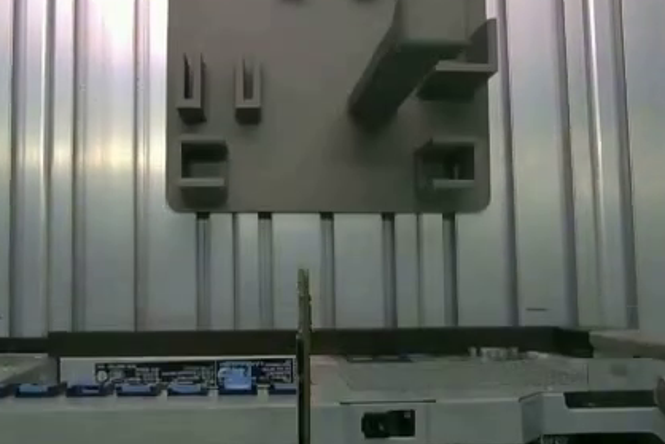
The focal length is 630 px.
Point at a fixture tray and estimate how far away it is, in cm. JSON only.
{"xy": [318, 150], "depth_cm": 40.4}
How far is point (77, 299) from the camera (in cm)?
39.9
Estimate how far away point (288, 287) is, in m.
0.403
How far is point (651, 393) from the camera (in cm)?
25.0
